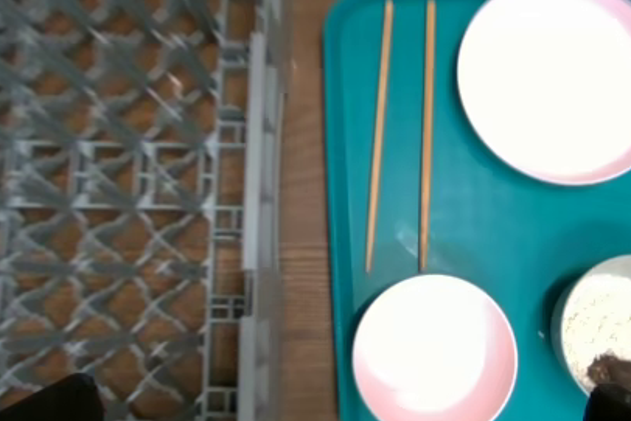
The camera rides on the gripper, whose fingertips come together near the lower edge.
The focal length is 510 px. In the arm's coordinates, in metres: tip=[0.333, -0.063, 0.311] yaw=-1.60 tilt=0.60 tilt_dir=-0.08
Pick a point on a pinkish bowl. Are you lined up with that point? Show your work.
Pinkish bowl: at (434, 342)
Going straight down, the gripper lands at: (327, 323)
Error right in the image: about 0.085 m
Error up in the image: about -0.014 m
Image right, in the arm's axes = (cos(yaw), sin(yaw)) = (cos(-1.60), sin(-1.60)) = (-0.029, -1.000)
Image up, in the arm's axes = (-sin(yaw), cos(yaw)) = (1.000, -0.029)
Move = error right * image right + error up * image up = 0.085 * (-0.029, -1.000) + (-0.014) * (1.000, -0.029) = (-0.016, -0.085) m
New position = tip + move = (0.333, -0.063) + (-0.016, -0.085) = (0.317, -0.148) m
Length of the move = sqrt((-0.016)^2 + (-0.085)^2) = 0.086 m
Lined up (within 0.02 m)? 0.086 >= 0.02, so no
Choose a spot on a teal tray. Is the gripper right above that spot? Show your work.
Teal tray: at (521, 230)
Going straight down, the gripper lands at: (327, 323)
Error right in the image: about 0.162 m
Error up in the image: about 0.079 m
Image right, in the arm's axes = (cos(yaw), sin(yaw)) = (cos(-1.60), sin(-1.60)) = (-0.029, -1.000)
Image up, in the arm's axes = (-sin(yaw), cos(yaw)) = (1.000, -0.029)
Move = error right * image right + error up * image up = 0.162 * (-0.029, -1.000) + 0.079 * (1.000, -0.029) = (0.074, -0.164) m
New position = tip + move = (0.333, -0.063) + (0.074, -0.164) = (0.407, -0.227) m
Length of the move = sqrt(0.074^2 + (-0.164)^2) = 0.180 m
Lined up (within 0.02 m)? 0.180 >= 0.02, so no
